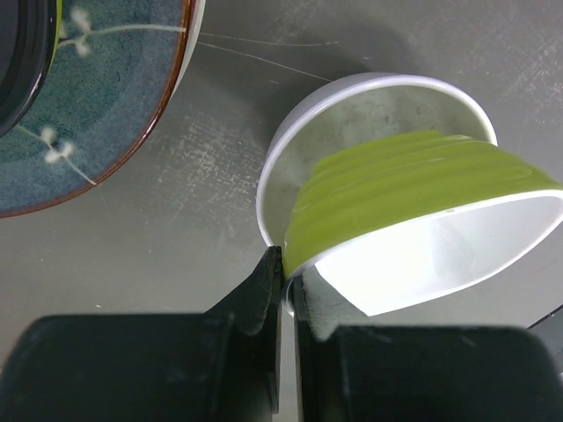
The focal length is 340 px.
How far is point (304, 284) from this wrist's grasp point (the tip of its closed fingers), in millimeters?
48

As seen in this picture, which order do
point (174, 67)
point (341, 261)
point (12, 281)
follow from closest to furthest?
point (174, 67) < point (341, 261) < point (12, 281)

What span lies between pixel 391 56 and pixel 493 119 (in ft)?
0.26

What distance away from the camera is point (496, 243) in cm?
14.9

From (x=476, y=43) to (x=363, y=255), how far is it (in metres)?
0.12

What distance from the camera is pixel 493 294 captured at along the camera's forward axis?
304 millimetres

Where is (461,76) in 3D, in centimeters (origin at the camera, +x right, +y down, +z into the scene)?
(9.3, -7.2, 18.1)

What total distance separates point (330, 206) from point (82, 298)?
0.22 m

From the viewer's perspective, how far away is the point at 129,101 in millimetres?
134

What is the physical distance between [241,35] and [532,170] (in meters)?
0.13

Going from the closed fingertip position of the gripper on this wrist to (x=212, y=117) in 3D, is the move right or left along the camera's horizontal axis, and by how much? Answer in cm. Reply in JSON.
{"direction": "left", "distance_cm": 3.9}

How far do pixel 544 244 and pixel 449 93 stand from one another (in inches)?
8.37

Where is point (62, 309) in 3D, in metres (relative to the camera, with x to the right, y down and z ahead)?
(-0.160, 0.070, 0.243)

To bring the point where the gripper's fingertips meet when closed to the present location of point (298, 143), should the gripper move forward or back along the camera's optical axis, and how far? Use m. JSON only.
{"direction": "forward", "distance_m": 0.030}

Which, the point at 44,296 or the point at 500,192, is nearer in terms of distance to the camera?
the point at 500,192

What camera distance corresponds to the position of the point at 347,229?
9.5 centimetres

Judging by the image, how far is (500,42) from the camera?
0.568 feet

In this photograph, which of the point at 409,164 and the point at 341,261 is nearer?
the point at 409,164

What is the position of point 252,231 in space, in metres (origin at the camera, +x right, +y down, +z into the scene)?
(-0.022, 0.013, 0.224)

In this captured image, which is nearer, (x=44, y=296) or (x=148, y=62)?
(x=148, y=62)

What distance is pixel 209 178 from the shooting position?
19.7 cm

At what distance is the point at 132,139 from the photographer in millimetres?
139

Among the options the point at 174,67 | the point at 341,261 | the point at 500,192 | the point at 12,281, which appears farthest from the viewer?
the point at 12,281

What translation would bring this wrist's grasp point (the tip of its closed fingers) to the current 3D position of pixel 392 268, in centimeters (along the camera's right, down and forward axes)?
(5.3, 1.0, 2.3)

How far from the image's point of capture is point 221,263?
0.24 m

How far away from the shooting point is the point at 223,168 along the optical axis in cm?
19.5

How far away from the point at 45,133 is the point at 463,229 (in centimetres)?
18.9
